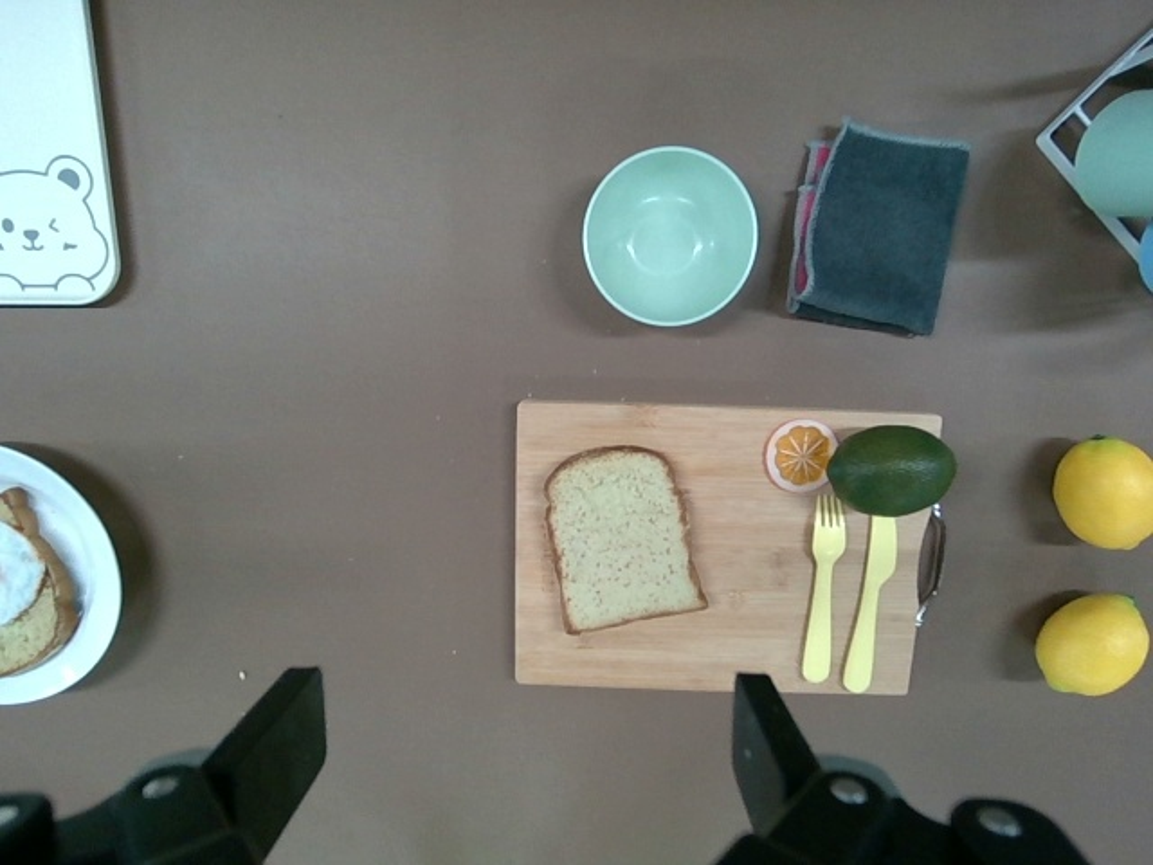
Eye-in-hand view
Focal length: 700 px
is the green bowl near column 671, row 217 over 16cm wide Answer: No
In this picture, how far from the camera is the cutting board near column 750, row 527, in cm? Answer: The camera is 55.4cm from the cutting board near column 750, row 527.
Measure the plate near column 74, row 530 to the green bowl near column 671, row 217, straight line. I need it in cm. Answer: Straight line: 53.2cm.
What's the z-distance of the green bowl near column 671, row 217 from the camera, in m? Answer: Maybe 0.511m.
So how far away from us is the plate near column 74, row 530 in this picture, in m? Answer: Roughly 0.557m from the viewpoint.
